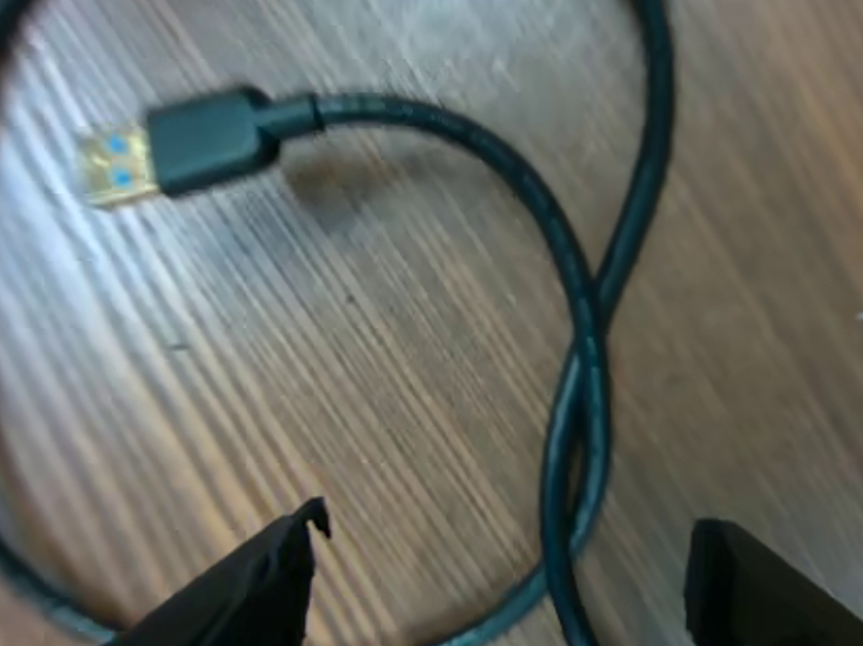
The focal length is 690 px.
In a 1x2 grid whose cells are indexed by decreasing x, which cell contains the black USB plug at pixel column 209, row 137, column 1 or column 0?
[1] column 1
[2] column 0
=> [1] column 1
Splitting the photo down the middle, which half would be safe to throw away if the black USB plug at pixel column 209, row 137 is needed, right or left?
[1] left
[2] right
=> [2] right
